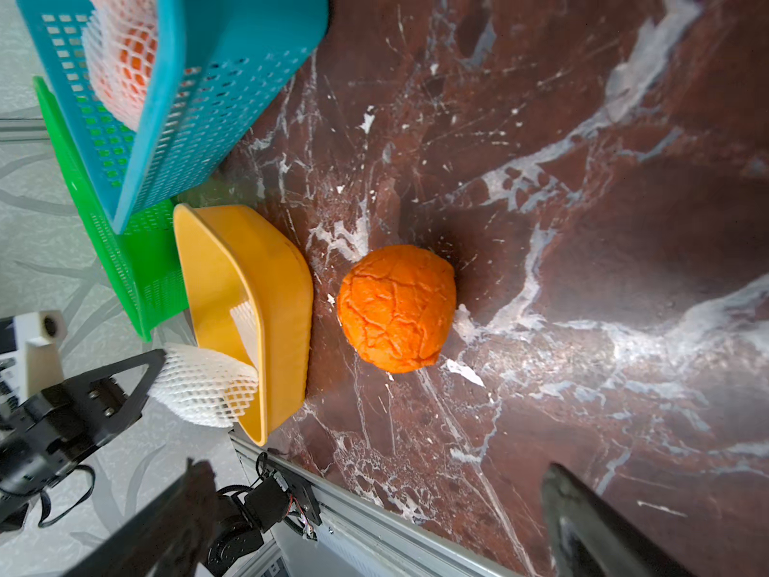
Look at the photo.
Taken left-right from the claw, the yellow tray @ (242, 263) is located 10.3 cm to the left.
Measured from the fingertips, the orange @ (396, 299) is 8.0 cm away.
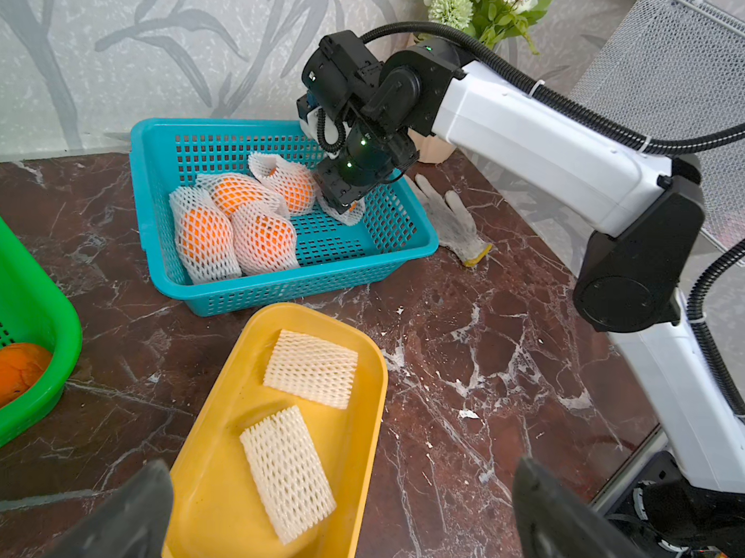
Taken left-right from the claw, the yellow tray @ (223, 553) is located 10.4 cm to the left.
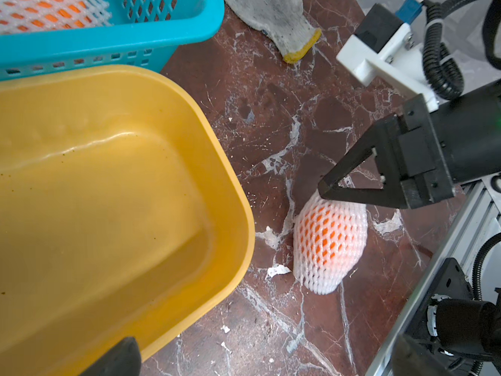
Taken left-right from the claw, the yellow tray @ (77, 217) is located 14.4 cm to the left.
